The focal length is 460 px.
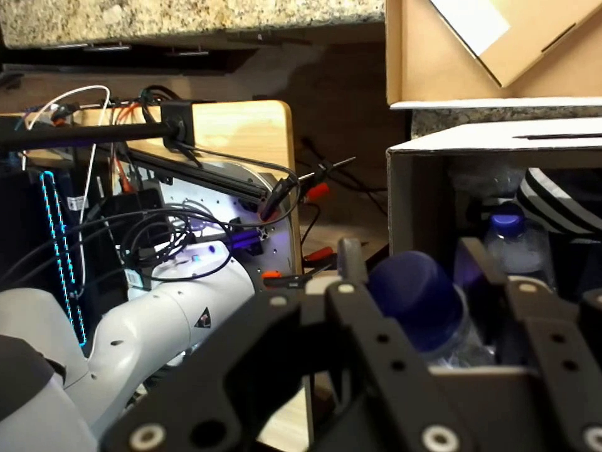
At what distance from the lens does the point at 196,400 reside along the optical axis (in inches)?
3.46

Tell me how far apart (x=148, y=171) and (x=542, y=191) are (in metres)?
0.720

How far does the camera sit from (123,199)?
3.120ft

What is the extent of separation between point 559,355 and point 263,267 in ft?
2.452

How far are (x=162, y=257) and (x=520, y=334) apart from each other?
0.784 meters

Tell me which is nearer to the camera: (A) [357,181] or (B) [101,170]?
(B) [101,170]

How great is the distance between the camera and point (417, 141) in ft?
1.595

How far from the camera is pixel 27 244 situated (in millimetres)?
920

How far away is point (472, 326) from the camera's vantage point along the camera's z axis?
15.2 centimetres

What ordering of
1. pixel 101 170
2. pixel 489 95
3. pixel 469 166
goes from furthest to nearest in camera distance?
pixel 101 170 → pixel 489 95 → pixel 469 166

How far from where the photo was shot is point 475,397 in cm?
8.8

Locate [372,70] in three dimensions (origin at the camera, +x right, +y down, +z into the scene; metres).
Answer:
(0.259, -0.557, 1.637)

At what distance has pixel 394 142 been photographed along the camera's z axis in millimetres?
1660

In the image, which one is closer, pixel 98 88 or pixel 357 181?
pixel 98 88

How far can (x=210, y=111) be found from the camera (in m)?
0.817

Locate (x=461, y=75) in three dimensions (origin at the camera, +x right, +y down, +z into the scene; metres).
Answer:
(0.223, -0.210, 0.626)

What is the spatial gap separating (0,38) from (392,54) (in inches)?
43.61

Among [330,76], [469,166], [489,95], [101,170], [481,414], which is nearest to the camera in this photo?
[481,414]

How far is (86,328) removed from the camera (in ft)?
3.420

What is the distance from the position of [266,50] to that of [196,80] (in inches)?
15.85

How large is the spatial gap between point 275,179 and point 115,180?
392 mm

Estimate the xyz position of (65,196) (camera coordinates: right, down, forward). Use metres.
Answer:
(-0.474, -0.060, 0.962)
